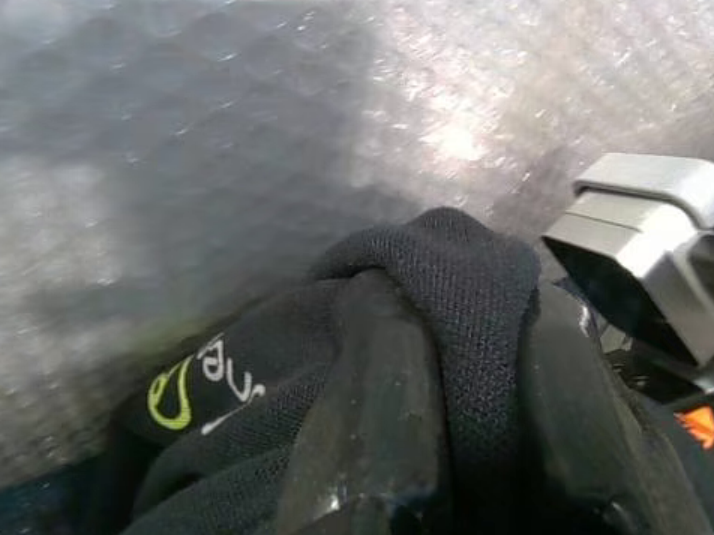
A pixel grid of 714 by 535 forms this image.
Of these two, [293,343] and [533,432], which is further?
[293,343]

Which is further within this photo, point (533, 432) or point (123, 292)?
point (123, 292)

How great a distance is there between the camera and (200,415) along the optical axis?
14.4 cm

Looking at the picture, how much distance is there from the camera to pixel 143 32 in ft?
0.328

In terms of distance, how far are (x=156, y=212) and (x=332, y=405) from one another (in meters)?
0.079

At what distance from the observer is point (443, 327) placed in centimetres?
7.4

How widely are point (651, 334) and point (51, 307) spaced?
5.39 inches

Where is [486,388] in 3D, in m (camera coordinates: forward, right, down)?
(0.068, 0.014, 0.014)

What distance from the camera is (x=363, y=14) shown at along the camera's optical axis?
115 millimetres

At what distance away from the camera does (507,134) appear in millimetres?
165

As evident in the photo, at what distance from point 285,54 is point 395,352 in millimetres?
69

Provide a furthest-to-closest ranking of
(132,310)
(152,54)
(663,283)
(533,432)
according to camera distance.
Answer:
(132,310), (663,283), (152,54), (533,432)

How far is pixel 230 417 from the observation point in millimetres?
113

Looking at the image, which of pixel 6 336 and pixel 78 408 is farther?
pixel 78 408

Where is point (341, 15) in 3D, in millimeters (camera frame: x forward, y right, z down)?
(113, -3, -47)

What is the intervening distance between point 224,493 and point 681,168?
109mm

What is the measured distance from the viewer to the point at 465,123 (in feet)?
0.503

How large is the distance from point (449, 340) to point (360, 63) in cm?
7.2

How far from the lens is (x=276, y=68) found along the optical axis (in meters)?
0.115

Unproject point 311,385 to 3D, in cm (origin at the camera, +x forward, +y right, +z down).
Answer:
(9.5, -0.7, 1.8)

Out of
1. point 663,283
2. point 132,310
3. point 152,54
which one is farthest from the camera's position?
point 132,310

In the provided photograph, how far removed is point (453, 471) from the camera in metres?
0.067
